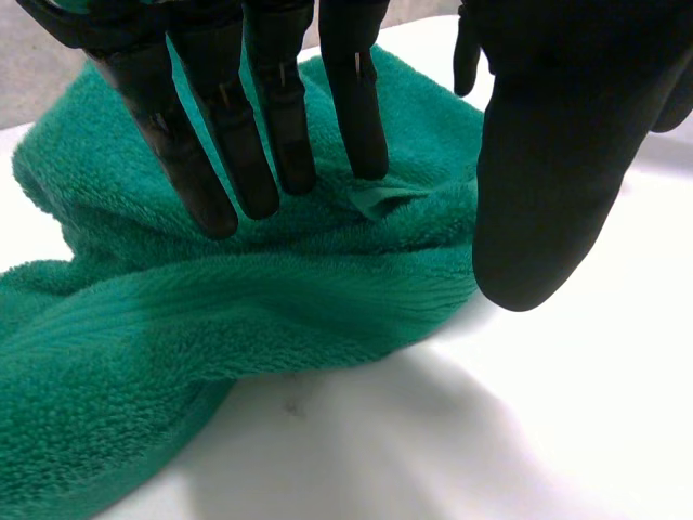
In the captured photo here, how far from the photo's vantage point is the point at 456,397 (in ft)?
0.49

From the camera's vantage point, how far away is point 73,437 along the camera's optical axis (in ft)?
0.39

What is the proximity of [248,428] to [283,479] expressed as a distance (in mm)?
22

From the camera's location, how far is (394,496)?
128 millimetres

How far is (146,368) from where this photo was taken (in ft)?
0.43

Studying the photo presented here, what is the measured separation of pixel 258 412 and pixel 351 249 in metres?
0.07

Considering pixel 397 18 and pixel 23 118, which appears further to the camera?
pixel 397 18

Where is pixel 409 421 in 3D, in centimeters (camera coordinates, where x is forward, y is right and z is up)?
(14.5, 2.1, -5.4)

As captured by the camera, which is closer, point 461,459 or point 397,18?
point 461,459

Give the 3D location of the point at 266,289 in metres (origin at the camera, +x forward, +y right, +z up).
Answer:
(0.151, -0.029, -0.009)

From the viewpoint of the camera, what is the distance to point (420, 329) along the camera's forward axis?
0.17 meters

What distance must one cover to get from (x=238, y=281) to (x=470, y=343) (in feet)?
0.30

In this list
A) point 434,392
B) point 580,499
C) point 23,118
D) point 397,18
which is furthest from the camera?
point 397,18

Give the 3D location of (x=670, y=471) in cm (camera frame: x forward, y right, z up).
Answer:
(13.0, 9.9, -6.4)

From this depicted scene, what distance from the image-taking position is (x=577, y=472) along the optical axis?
131 millimetres

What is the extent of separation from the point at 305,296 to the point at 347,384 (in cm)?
3.6

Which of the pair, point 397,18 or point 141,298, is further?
point 397,18

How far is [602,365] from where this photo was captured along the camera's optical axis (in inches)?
6.20

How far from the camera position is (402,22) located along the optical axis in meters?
0.82

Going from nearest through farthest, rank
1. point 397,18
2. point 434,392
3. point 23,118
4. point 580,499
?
point 580,499, point 434,392, point 23,118, point 397,18

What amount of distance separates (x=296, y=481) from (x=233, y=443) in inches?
1.01

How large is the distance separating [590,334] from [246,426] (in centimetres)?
13.7

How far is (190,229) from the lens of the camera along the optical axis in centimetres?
16.6
